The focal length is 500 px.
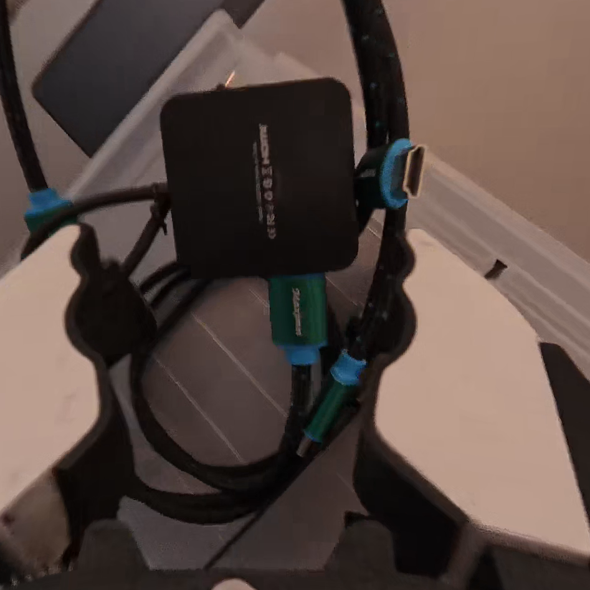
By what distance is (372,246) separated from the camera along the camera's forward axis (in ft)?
0.887

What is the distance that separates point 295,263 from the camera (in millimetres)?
165

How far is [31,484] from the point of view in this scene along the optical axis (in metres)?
0.063

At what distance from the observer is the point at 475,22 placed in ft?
0.879

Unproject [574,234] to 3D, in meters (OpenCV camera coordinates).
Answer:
(0.128, -0.030, 0.244)

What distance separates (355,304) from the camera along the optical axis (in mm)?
268

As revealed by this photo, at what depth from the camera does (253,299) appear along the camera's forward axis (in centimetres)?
28.5

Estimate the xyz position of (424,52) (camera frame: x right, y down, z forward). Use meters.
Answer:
(0.070, -0.135, 0.273)

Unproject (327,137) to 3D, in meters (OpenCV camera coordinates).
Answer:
(0.010, -0.050, 0.154)

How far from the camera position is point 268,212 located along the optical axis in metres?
0.161

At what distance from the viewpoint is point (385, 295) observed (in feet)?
0.575

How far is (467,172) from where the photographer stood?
0.854ft
